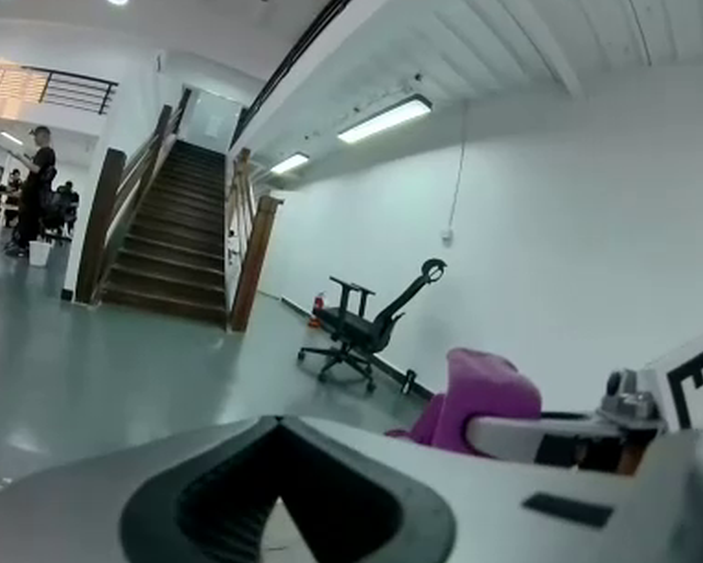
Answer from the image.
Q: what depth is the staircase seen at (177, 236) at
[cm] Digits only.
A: 270.5
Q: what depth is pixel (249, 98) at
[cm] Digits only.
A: 586.2
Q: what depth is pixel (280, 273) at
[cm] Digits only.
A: 477.2
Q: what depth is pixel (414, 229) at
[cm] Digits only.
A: 263.1
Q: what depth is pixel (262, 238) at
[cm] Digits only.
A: 233.8
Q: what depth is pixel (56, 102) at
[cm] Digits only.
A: 292.4
